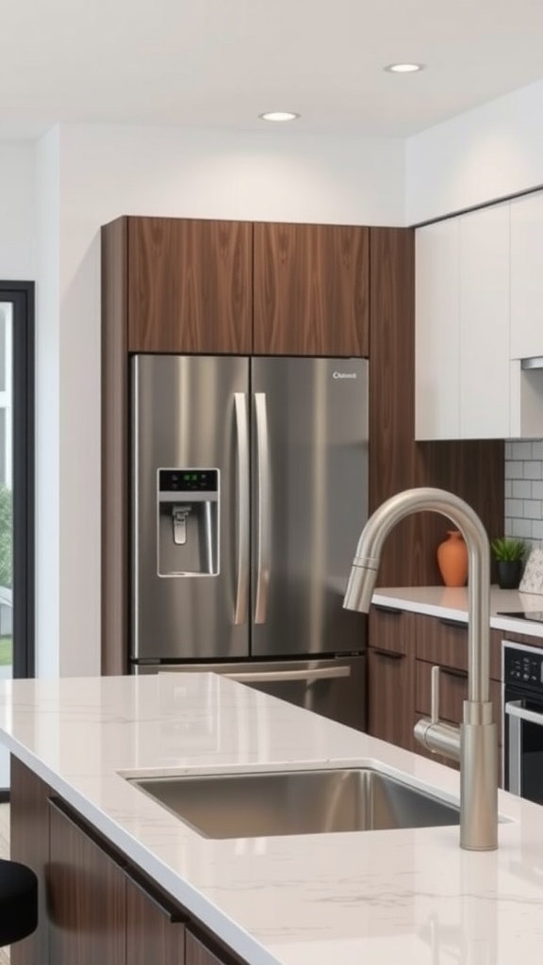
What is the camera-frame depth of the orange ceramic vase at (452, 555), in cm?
566.8
